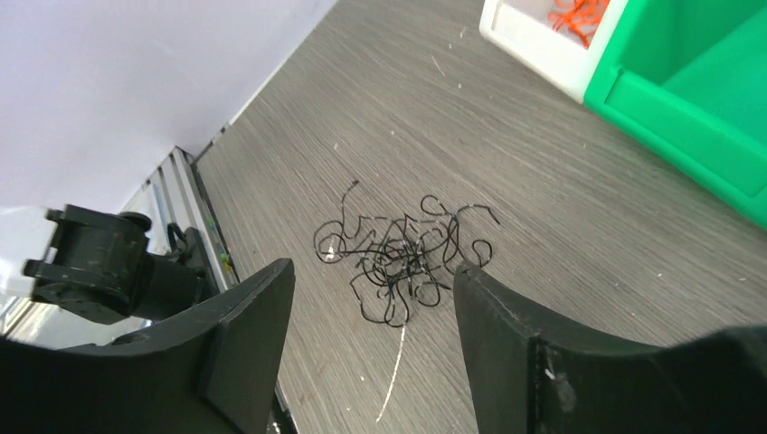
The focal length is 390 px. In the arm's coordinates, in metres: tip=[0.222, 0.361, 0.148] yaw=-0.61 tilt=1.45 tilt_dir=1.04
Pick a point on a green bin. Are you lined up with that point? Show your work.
Green bin: pixel (701, 133)
Spot straight below the gripper: (484, 345)
Error right in the picture ≈ 0.136 m
Error up in the picture ≈ 0.072 m
Picture right, in the arm's axes = (cos(yaw), sin(yaw)) = (cos(-0.61), sin(-0.61)) = (0.820, -0.573)
Picture up, in the arm's axes = (-sin(yaw), cos(yaw)) = (0.573, 0.820)
Move = error right * picture right + error up * picture up = 0.136 * (0.820, -0.573) + 0.072 * (0.573, 0.820) = (0.153, -0.019) m
Goal = tip + move = (0.222, 0.361) + (0.153, -0.019) = (0.375, 0.342) m
Length of the move = sqrt(0.153^2 + (-0.019)^2) = 0.154 m
Lined up (within 0.02 m)? 0.154 >= 0.02, so no
